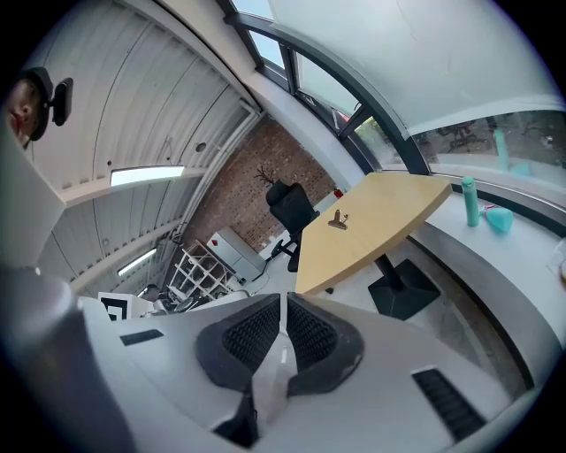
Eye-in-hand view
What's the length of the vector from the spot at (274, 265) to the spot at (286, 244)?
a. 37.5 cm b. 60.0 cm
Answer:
b
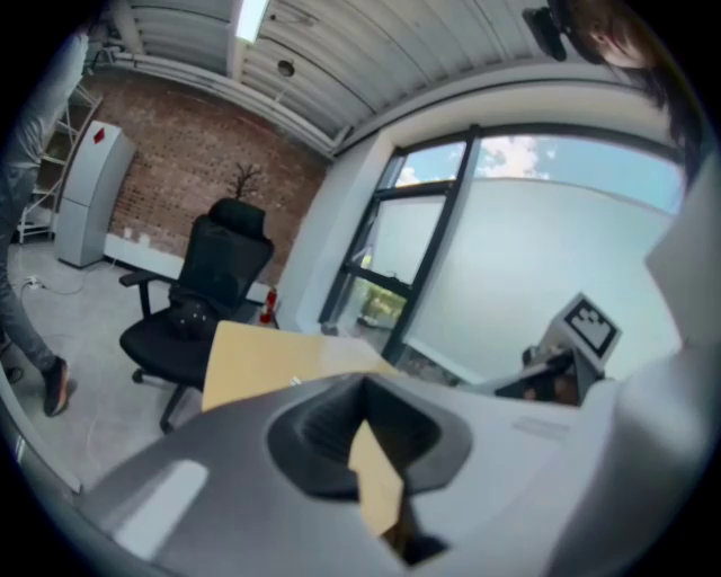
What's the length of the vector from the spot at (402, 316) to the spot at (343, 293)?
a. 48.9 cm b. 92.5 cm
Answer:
b
